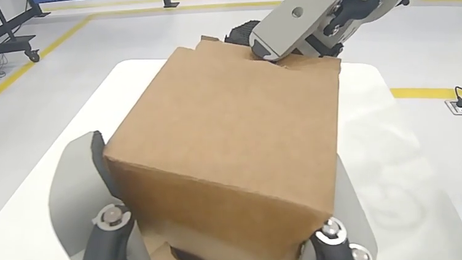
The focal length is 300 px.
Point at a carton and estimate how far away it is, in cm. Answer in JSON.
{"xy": [230, 133], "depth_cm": 10.2}
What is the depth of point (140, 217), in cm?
11.4
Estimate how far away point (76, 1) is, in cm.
314.6
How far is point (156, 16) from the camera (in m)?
2.82
